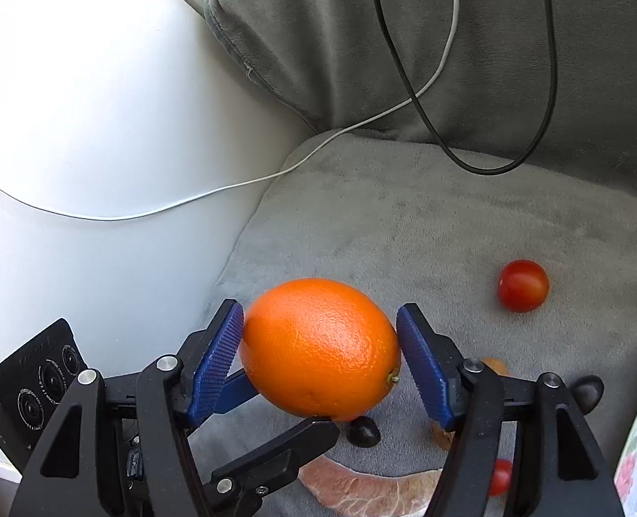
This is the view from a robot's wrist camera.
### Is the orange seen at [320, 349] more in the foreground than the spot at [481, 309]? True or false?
True

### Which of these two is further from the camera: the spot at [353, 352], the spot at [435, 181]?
The spot at [435, 181]

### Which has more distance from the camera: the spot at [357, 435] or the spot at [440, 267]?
The spot at [440, 267]

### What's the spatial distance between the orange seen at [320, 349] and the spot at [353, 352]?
1.2 cm

